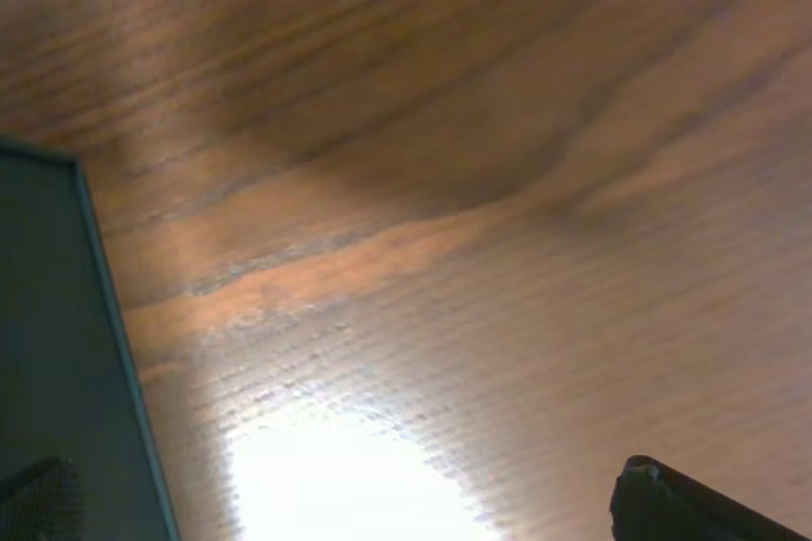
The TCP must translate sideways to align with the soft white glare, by 0.6 cm to the right.
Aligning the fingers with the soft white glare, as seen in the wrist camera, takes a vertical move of 8.2 cm down.
